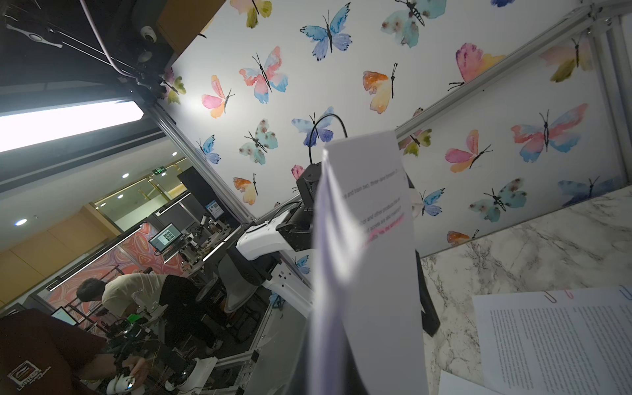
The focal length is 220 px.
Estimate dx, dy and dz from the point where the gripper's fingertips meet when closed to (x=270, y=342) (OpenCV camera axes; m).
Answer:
(-0.193, 0.501, 0.801)

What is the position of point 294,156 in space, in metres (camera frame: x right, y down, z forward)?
(-0.080, -0.127, 0.753)

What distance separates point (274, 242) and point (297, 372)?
0.358 metres

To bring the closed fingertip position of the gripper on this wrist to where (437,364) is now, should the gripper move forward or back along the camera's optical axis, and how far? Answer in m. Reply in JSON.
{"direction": "forward", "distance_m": 0.396}

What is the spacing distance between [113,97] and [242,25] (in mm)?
404

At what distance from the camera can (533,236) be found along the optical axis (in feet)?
1.879

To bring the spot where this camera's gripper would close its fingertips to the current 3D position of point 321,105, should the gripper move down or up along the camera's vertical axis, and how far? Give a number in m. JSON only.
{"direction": "up", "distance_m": 0.308}

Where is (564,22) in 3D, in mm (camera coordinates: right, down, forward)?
(504, -331, 450)

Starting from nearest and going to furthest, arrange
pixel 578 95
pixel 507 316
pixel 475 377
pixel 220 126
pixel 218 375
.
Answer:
1. pixel 475 377
2. pixel 507 316
3. pixel 578 95
4. pixel 220 126
5. pixel 218 375

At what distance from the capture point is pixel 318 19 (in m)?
0.588

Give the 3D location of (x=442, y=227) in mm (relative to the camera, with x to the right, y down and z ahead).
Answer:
(423, 100, 751)

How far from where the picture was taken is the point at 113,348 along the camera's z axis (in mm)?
795

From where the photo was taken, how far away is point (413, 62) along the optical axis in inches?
22.71

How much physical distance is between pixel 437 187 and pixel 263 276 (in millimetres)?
574

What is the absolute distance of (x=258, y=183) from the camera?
2.669ft

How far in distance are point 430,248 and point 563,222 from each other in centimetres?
33.9

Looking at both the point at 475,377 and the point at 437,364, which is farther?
the point at 437,364

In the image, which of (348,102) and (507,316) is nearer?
(507,316)

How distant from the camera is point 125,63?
59.5cm

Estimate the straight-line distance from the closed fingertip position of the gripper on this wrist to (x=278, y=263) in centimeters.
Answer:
49.6

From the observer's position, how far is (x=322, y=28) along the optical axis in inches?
23.40

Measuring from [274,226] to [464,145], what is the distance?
0.576 meters

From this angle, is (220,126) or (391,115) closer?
(391,115)

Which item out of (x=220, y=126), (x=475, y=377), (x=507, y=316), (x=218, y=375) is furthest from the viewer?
(x=218, y=375)

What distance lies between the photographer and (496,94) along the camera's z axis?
1.833ft

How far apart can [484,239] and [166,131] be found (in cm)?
106.6

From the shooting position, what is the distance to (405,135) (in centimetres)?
59.8
